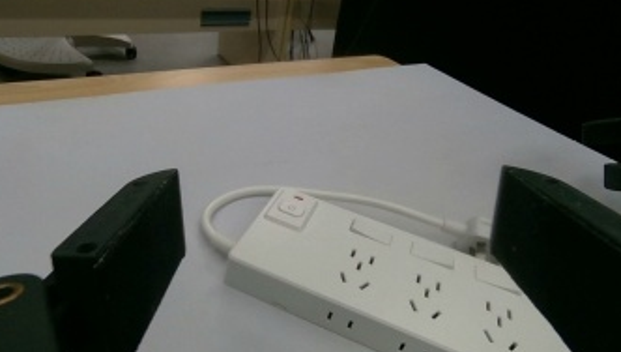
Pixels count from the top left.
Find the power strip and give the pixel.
(403, 294)
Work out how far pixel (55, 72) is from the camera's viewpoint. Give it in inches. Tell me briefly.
About 60.9 inches.
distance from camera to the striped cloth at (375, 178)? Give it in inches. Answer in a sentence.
I can't spot any striped cloth.
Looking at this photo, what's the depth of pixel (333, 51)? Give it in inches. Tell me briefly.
Approximately 65.5 inches.
